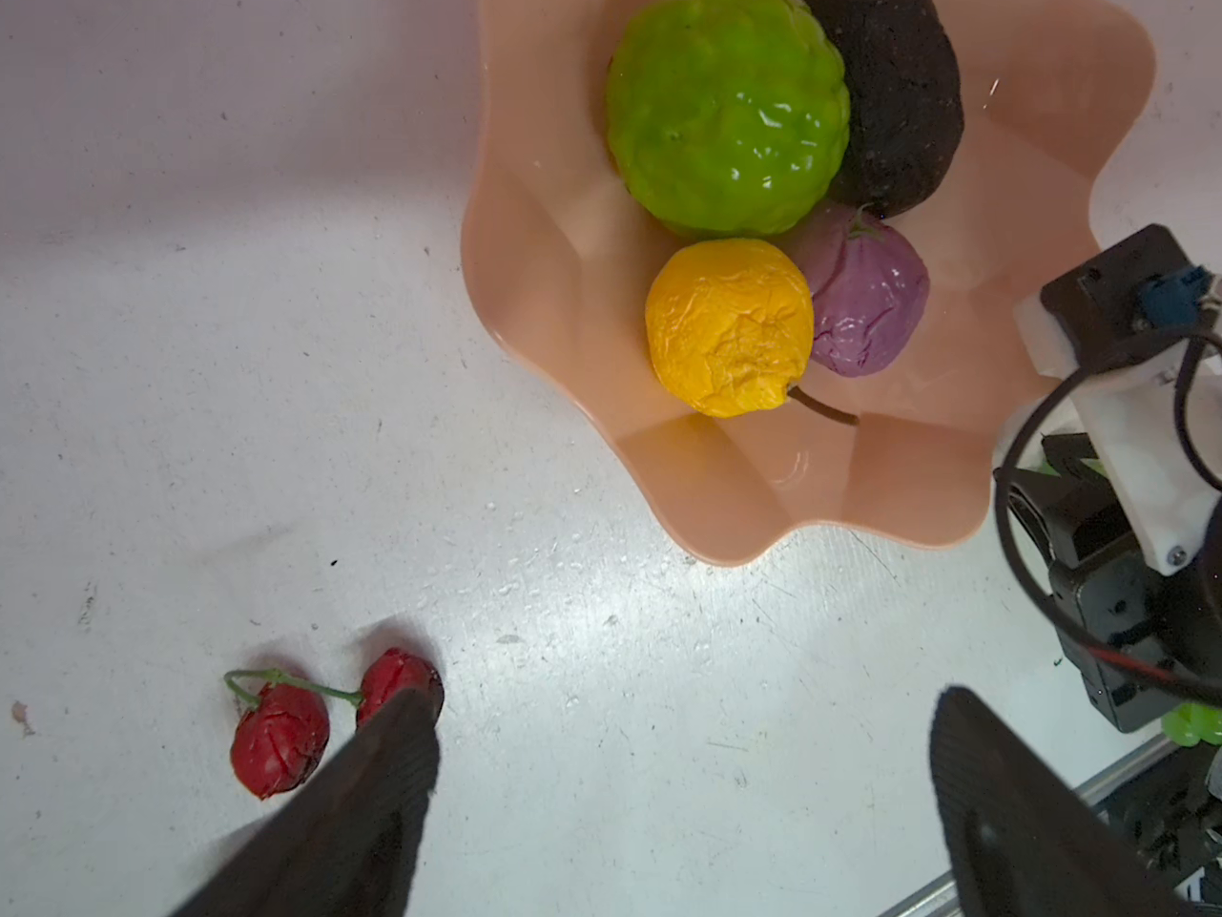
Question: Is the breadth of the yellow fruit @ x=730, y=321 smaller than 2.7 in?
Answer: Yes

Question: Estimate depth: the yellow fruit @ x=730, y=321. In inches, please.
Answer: 7.3 in

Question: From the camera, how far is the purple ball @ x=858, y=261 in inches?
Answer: 8.3 in

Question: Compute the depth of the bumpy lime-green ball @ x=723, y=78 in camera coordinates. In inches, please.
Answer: 6.9 in

